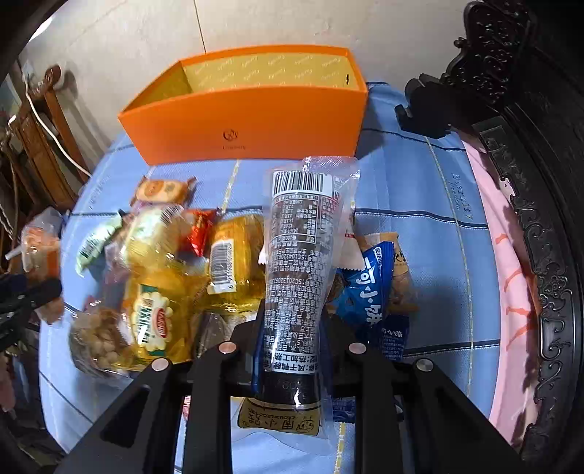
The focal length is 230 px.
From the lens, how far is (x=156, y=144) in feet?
0.86

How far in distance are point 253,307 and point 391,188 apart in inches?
8.87

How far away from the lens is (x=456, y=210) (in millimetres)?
258

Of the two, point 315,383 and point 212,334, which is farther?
point 212,334

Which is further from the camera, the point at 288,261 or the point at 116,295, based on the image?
the point at 116,295

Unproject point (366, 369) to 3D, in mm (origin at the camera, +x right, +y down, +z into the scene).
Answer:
(24, 40, 65)

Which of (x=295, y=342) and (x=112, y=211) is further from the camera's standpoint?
(x=112, y=211)

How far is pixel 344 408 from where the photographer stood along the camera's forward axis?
0.444ft

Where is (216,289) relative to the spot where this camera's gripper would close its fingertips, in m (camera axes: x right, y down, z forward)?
(-0.064, -0.003, 0.047)

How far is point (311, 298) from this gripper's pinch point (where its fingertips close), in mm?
33

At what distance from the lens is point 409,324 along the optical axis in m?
0.20

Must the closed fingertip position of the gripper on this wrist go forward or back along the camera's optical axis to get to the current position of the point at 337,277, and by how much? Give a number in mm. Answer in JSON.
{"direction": "forward", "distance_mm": 44}

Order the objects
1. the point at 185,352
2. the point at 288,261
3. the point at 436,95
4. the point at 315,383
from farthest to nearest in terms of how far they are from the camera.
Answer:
the point at 436,95
the point at 185,352
the point at 288,261
the point at 315,383

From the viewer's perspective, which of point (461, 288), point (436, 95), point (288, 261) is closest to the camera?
point (288, 261)

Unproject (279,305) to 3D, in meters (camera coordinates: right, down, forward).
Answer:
(-0.006, 0.026, 0.100)

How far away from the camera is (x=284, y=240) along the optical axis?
11.0cm

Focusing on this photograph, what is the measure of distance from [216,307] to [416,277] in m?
0.21

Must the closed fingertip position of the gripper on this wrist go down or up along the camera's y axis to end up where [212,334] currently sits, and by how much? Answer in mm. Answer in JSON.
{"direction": "down", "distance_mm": 35}

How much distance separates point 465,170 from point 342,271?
0.32 m

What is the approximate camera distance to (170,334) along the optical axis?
0.13 meters

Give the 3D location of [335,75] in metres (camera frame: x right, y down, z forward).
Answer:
(0.080, -0.329, 0.327)

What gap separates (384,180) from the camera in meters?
0.28

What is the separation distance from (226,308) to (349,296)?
102 millimetres

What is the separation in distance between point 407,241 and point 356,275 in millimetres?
107

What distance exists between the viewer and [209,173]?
290 millimetres

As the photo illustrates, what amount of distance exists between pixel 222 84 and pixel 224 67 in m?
0.04

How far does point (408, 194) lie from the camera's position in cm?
26.6
